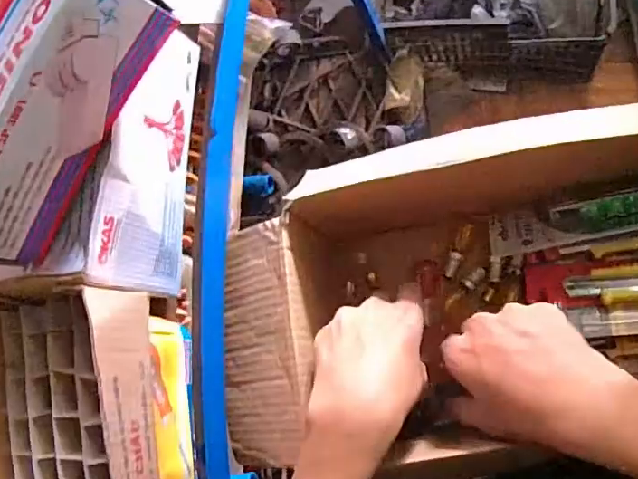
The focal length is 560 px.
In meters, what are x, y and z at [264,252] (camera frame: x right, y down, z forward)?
(-0.039, 0.009, 0.402)

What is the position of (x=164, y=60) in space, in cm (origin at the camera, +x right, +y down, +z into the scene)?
(-11.2, -12.6, 36.7)

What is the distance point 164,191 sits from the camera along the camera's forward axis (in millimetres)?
370

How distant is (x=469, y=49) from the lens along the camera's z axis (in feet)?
3.195

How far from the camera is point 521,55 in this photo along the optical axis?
95.4 centimetres

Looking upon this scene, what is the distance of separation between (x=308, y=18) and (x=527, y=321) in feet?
3.386

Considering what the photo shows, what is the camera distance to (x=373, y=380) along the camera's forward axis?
1.055 feet

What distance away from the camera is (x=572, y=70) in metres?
0.952

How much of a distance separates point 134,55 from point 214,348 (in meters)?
0.206

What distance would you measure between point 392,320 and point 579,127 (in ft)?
0.634

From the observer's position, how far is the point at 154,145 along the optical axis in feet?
1.175

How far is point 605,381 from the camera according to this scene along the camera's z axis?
0.272 metres

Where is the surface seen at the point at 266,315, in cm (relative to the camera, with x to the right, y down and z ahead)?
(-3.8, 5.4, 39.9)

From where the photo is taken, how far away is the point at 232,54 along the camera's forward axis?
0.418 metres

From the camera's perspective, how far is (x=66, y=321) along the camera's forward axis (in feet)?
1.001
